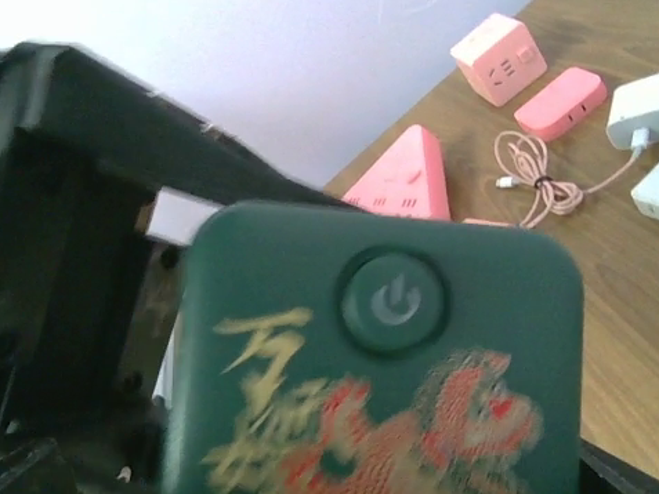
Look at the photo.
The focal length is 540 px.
To reach the plug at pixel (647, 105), the socket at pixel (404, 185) would have to move horizontally in the image, toward the right.
Sliding the socket over to the plug would move it in the image in this vertical direction: up.
